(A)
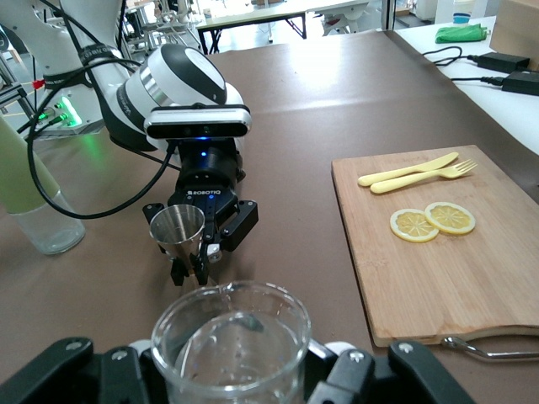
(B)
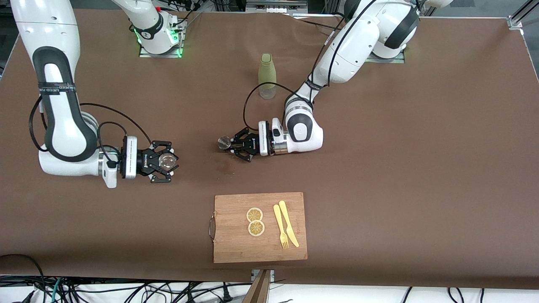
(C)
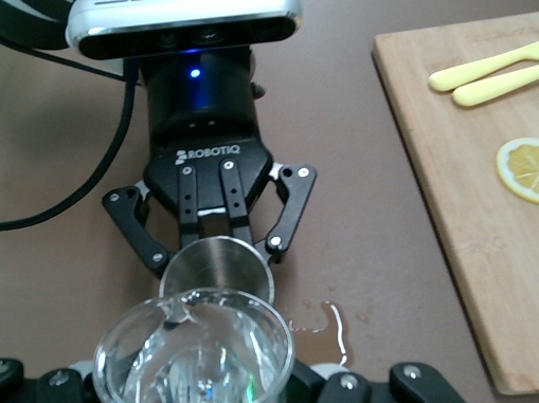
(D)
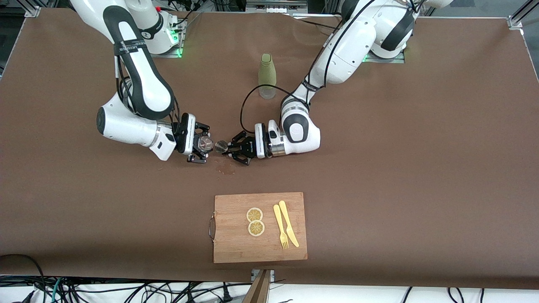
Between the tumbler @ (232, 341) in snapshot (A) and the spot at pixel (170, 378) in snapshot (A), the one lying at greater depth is the tumbler @ (232, 341) in snapshot (A).
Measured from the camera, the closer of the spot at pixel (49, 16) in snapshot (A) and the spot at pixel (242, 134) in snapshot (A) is the spot at pixel (242, 134) in snapshot (A).
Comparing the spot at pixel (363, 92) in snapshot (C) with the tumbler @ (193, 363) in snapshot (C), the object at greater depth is the spot at pixel (363, 92) in snapshot (C).
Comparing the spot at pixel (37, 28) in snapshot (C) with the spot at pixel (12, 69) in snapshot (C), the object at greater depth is the spot at pixel (12, 69) in snapshot (C).
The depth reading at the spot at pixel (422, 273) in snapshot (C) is 31.0 centimeters.
